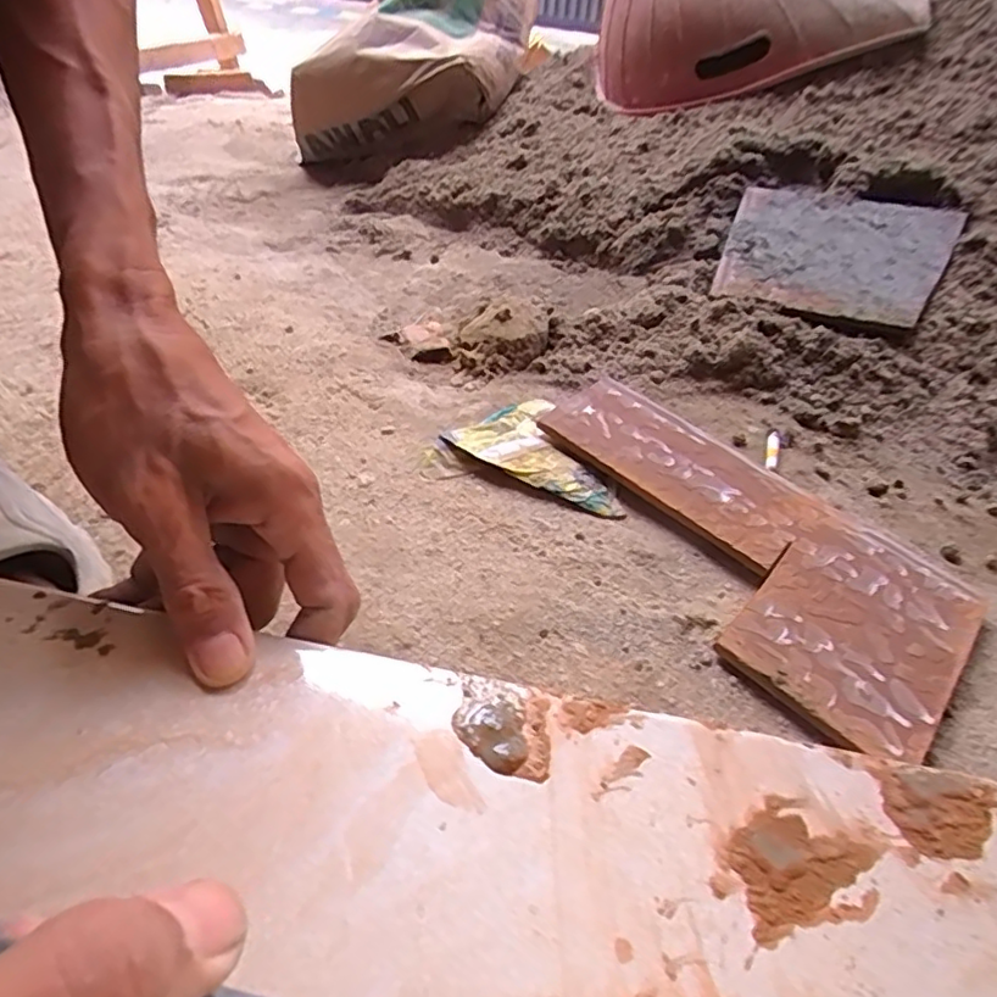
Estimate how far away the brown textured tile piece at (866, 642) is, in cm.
40.4
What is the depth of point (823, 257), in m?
0.642
